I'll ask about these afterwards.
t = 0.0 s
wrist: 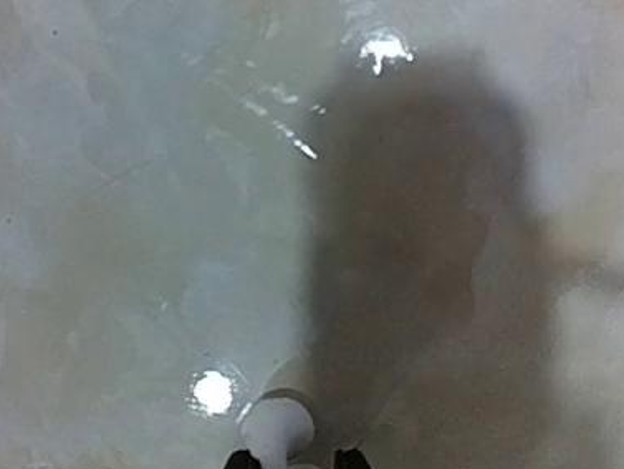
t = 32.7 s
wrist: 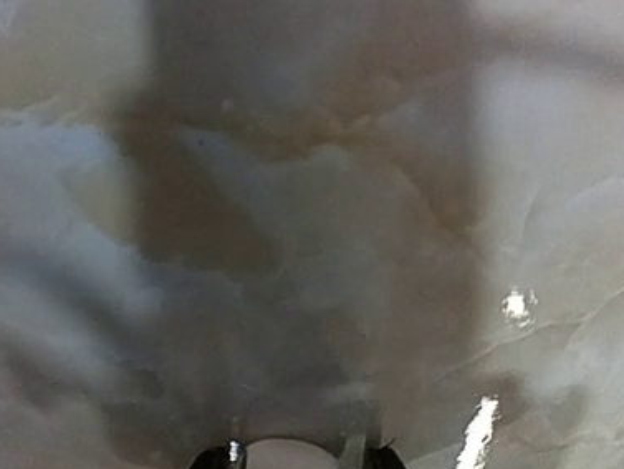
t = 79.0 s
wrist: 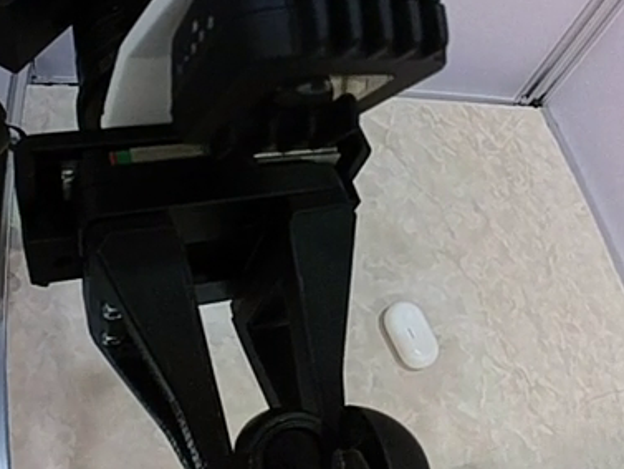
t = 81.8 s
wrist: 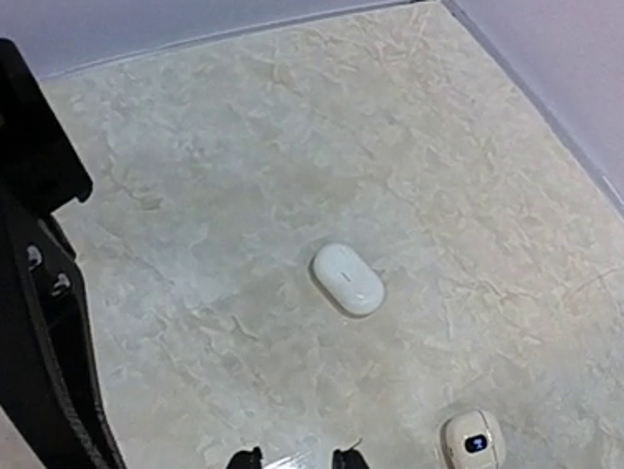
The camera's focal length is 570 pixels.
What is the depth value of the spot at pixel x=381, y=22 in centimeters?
66.8 centimeters
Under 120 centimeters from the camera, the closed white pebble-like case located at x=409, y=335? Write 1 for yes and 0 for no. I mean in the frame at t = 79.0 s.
1
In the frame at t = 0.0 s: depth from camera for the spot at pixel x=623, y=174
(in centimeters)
8.8 centimeters
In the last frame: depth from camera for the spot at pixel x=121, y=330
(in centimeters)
41.6 centimeters
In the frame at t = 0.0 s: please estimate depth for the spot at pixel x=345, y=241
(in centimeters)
9.7 centimeters
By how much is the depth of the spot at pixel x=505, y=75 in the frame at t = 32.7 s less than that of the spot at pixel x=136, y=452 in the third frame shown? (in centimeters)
34.2 centimeters
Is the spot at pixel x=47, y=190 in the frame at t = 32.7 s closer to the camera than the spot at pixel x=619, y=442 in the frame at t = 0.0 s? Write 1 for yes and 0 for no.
1
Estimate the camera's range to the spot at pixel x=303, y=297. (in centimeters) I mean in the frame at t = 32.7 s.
7.8 centimeters
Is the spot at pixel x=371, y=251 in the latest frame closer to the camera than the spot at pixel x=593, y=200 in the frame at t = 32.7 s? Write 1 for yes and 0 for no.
0
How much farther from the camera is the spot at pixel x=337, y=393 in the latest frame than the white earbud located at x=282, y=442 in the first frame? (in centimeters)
33.0 centimeters
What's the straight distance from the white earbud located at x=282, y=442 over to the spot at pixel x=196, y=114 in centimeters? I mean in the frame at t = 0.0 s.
6.1 centimeters
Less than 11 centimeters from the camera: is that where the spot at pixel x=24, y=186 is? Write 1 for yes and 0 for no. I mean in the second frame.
1
